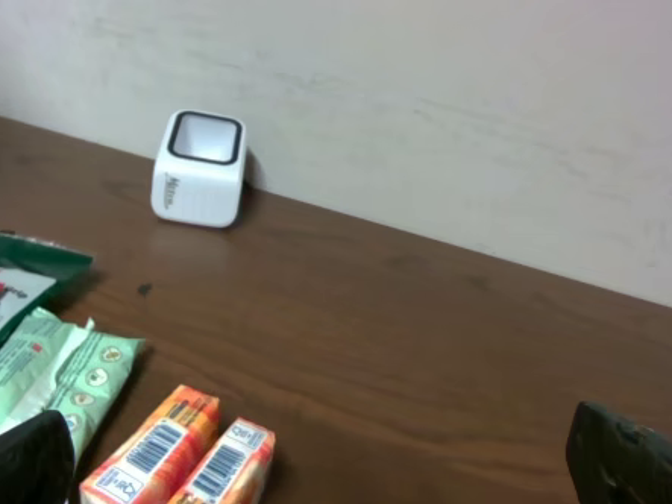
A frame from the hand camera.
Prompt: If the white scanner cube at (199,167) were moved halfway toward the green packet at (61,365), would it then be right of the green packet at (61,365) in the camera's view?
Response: Yes

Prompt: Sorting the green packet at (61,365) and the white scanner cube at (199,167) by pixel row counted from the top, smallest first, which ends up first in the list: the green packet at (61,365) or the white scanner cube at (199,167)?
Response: The white scanner cube

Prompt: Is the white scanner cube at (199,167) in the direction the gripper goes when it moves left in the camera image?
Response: Yes

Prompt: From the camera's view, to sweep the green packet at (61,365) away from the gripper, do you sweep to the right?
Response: No

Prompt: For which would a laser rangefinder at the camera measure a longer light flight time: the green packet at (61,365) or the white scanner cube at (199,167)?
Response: The white scanner cube

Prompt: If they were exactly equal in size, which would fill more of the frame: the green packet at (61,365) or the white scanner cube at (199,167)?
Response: The green packet

